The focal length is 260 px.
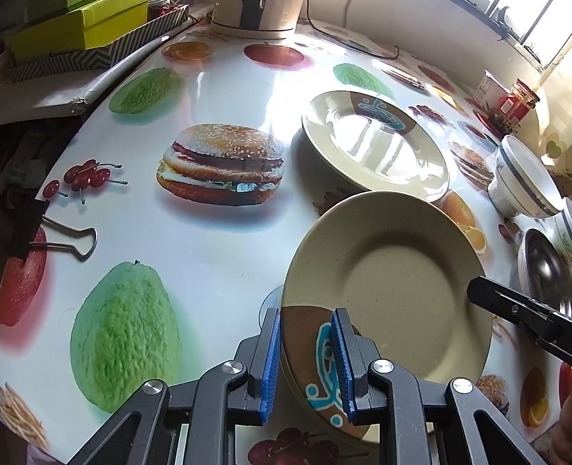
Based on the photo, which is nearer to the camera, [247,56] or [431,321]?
[431,321]

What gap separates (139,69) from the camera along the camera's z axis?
0.24m

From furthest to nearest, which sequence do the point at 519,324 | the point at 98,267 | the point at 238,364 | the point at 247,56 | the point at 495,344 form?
the point at 247,56 → the point at 495,344 → the point at 98,267 → the point at 519,324 → the point at 238,364

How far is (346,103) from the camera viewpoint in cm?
23.8

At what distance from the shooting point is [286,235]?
0.17 metres

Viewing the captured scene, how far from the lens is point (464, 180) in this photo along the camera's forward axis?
24.9 centimetres

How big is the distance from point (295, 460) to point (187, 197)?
173 mm

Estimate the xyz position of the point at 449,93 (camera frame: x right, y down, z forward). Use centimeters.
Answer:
(32.4, -29.2, 40.7)

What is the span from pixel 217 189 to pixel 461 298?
0.18 meters

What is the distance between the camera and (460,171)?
25.5cm

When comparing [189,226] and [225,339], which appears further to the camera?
[189,226]

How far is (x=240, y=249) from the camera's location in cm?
15.7

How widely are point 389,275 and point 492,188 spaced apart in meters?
0.23

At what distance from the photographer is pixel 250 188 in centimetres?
18.1

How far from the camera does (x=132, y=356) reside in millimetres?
114

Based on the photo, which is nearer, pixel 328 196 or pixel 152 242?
pixel 152 242

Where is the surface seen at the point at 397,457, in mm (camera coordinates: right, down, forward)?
(24, 49, 37)

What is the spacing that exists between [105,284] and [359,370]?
0.474 feet

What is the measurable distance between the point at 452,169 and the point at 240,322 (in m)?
0.27

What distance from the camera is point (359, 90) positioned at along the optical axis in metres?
0.29

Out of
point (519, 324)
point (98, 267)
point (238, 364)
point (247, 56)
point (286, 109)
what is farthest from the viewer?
point (247, 56)

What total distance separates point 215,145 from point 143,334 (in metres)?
0.14

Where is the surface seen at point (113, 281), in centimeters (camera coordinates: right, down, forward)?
(-10.4, 2.7, 13.2)
